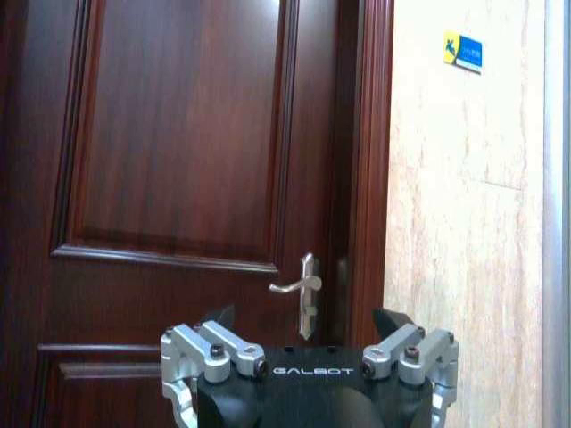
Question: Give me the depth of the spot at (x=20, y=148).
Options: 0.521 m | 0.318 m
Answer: 0.521 m

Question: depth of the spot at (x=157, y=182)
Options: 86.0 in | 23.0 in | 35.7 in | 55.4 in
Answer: 23.0 in

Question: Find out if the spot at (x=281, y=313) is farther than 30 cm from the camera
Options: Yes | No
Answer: Yes

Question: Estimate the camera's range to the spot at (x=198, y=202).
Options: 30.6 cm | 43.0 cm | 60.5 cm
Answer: 60.5 cm

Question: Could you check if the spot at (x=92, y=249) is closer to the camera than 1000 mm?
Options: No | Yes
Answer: Yes

